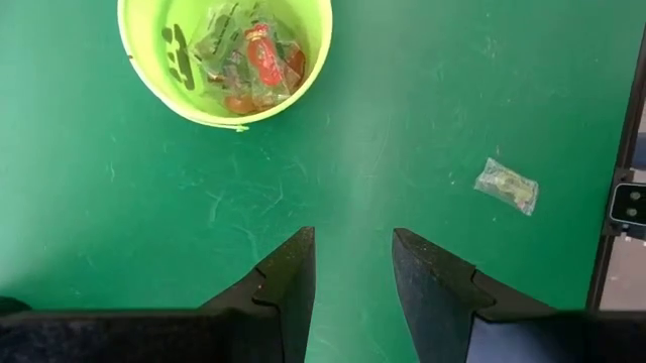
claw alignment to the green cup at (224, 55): 0.105 meters to the left, then 0.065 meters up
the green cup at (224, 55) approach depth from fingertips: 0.226 meters
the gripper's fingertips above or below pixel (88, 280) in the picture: above
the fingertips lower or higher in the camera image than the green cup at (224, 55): lower
